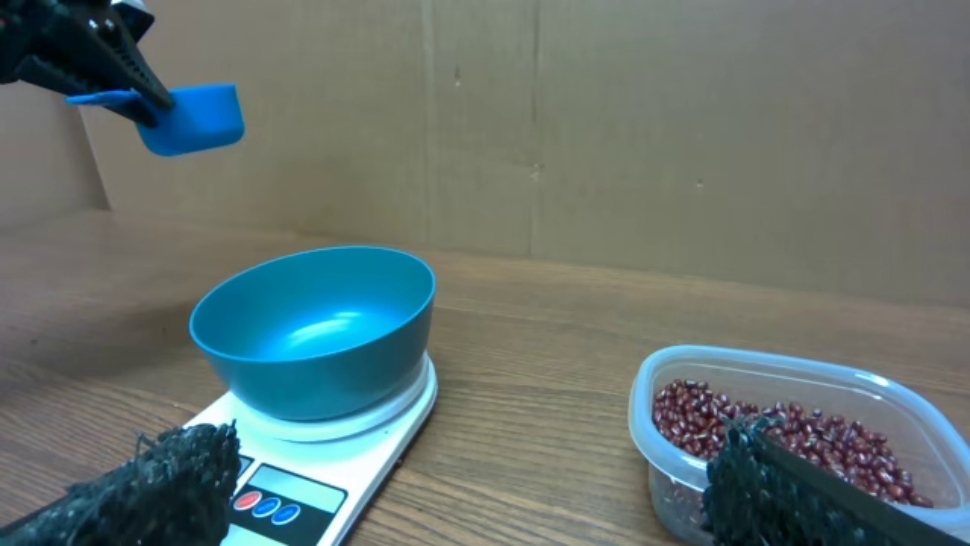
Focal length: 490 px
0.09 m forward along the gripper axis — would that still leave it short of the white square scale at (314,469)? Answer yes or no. yes
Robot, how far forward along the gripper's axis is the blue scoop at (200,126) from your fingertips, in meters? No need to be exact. around 0.32 m
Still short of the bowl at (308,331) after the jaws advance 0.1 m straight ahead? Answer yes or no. yes
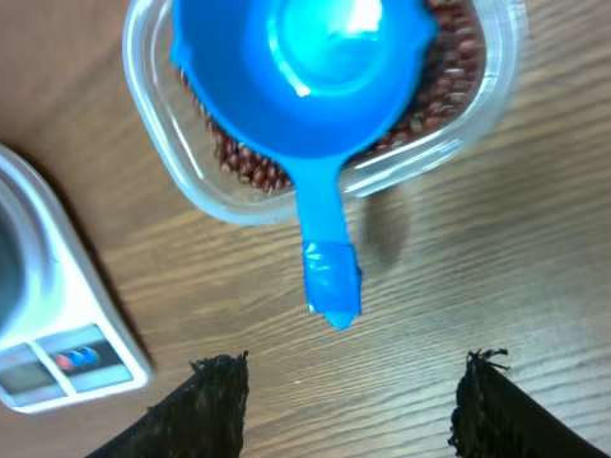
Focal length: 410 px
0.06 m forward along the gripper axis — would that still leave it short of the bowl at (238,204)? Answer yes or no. yes
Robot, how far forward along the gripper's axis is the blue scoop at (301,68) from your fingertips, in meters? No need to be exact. around 0.12 m
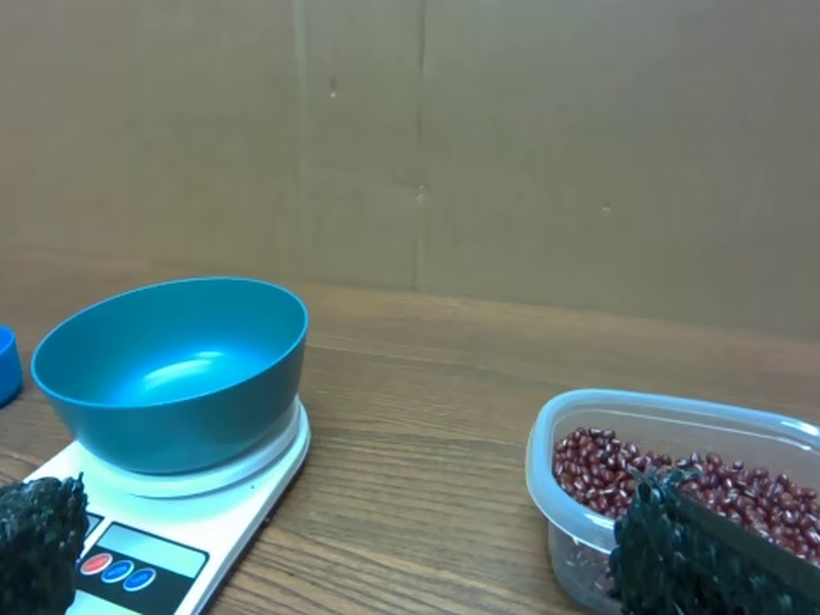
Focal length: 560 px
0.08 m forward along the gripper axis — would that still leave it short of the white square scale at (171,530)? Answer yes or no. yes
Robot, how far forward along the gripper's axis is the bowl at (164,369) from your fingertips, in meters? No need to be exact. around 0.29 m
